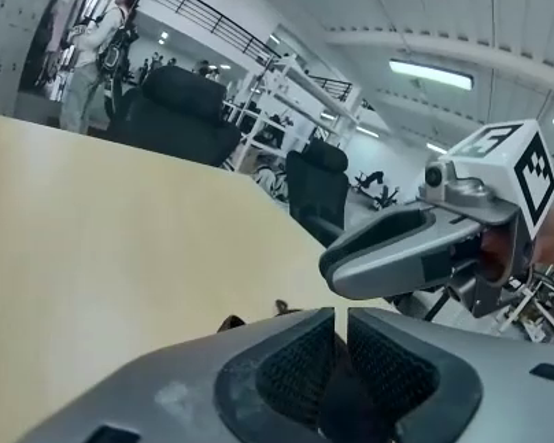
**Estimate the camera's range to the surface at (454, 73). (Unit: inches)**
~54.2 inches

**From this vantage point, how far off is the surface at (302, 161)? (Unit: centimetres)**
~112.4 centimetres

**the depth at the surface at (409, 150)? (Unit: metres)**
~3.757 metres

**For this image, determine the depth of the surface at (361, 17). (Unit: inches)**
~71.4 inches

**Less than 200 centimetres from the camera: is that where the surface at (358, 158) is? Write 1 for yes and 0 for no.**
0

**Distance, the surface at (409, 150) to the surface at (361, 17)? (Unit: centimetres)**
~296.0 centimetres

